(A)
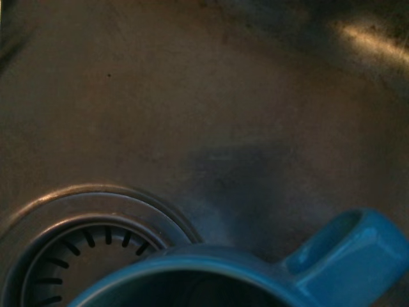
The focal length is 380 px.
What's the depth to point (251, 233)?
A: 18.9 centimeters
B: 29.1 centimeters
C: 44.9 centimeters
A
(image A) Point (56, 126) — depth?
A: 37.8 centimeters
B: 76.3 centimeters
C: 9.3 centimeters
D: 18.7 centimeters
D
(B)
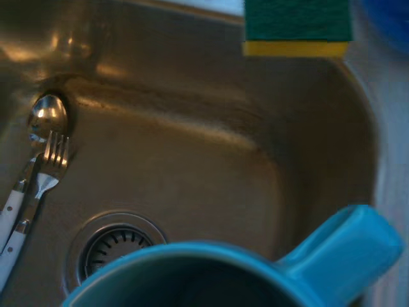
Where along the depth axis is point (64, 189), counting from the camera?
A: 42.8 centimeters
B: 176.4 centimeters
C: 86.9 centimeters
A
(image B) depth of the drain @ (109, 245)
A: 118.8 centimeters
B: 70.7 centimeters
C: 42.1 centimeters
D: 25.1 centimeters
C
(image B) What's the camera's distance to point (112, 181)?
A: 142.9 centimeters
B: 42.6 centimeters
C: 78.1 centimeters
B
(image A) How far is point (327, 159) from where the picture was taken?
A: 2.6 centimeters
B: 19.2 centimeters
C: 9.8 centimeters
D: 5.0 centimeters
B
